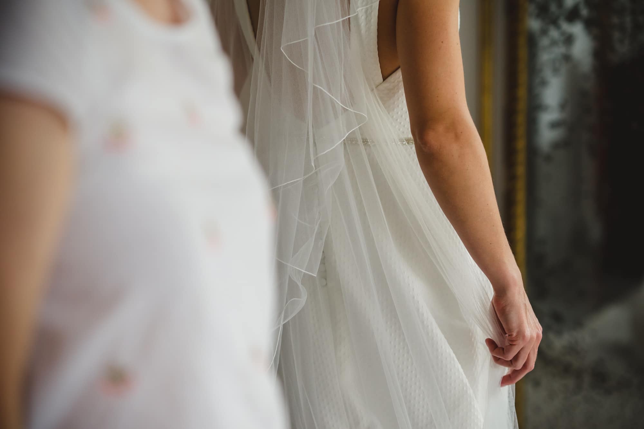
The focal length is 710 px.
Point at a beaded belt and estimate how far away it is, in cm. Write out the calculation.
Location: (372, 142)
Edge pixels: (344, 141), (412, 142)
Size in the image = sqrt((412 - 344)**2 + (142 - 141)**2) = 68 px
Actual size ~ 9.5 cm
Depth = focal length * actual size / size in the image = 710 * 9.5 / 68 = 99.2 cm
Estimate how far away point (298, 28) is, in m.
0.899
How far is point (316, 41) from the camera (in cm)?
90.6
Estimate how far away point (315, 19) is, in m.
0.895
